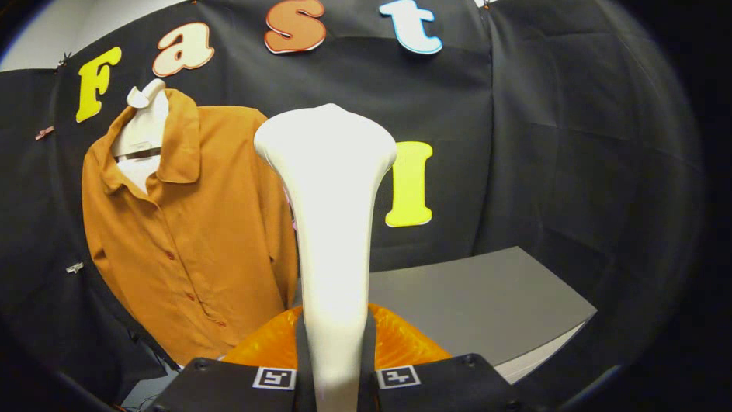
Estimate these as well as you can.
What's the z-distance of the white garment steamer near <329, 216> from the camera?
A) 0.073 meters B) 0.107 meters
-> B) 0.107 meters
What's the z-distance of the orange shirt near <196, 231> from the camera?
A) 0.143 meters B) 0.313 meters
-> B) 0.313 meters
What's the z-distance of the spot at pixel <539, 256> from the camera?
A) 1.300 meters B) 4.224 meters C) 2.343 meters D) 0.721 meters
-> D) 0.721 meters
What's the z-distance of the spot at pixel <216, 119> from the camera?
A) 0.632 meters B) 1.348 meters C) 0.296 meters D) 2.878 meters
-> C) 0.296 meters
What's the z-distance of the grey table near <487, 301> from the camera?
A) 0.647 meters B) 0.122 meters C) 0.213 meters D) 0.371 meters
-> D) 0.371 meters
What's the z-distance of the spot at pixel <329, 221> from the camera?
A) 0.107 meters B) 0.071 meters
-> A) 0.107 meters
